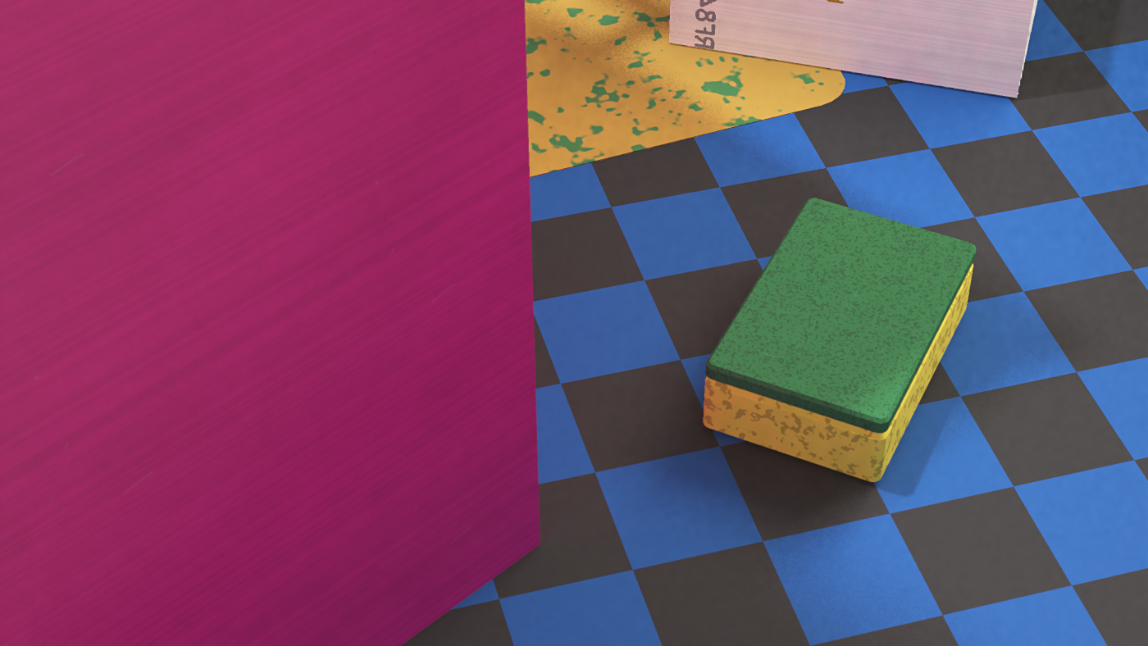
What margin of depth does point (x=926, y=280) have over point (x=15, y=226)?
[A] 38cm [B] 15cm [C] 24cm [D] 10cm
-> C
In this picture, how far from the camera is the sponge at (x=839, y=338)?
[A] 29cm [B] 127cm [C] 60cm [D] 267cm
-> C
Where along the depth axis is point (x=243, y=297), counting from the camera?
[A] 44cm [B] 75cm
-> A
What's nearer the camera in this picture, point (x=500, y=470) or point (x=534, y=267)?
[A] point (x=534, y=267) [B] point (x=500, y=470)
-> B
What is the distance between the camera and point (x=965, y=411)?
[A] 62cm [B] 33cm [C] 115cm
-> A
How far back from the lens is point (x=234, y=566)?
[A] 48cm [B] 106cm
-> A
Q: distance between the sponge at (x=839, y=338) and point (x=965, y=411)?
[A] 12cm [B] 8cm [C] 18cm [D] 5cm
-> D
